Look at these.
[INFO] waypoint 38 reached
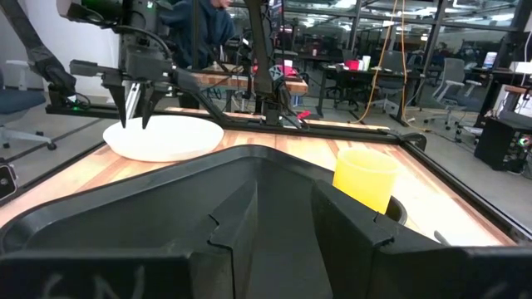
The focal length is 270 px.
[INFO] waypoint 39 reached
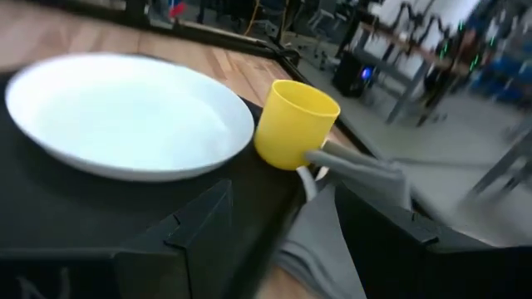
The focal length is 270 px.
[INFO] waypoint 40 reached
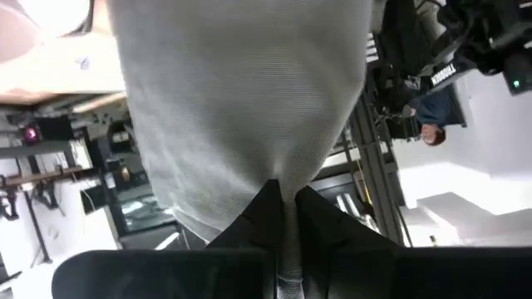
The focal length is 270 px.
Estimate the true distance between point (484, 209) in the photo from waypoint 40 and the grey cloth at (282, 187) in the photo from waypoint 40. Just about 5023 mm.
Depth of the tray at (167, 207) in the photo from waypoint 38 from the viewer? About 395 mm from the camera.
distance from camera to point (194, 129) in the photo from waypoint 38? The depth is 701 mm.
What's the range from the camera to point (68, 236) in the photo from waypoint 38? 322 mm.
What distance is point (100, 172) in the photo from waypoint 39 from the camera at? That's 235 mm.
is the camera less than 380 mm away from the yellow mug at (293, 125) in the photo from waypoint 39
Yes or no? Yes
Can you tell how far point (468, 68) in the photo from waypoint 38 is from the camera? It's 3972 mm away.
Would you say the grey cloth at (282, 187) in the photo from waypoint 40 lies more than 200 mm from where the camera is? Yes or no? No
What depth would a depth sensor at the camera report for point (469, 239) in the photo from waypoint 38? It's about 381 mm away.
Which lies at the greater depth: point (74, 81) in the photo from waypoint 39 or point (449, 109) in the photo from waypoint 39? Point (449, 109) in the photo from waypoint 39 is more distant.
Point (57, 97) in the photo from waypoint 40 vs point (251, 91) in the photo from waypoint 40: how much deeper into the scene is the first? by 516 mm
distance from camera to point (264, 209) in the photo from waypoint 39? That's 278 mm.
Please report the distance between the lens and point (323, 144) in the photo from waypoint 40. About 112 mm from the camera.
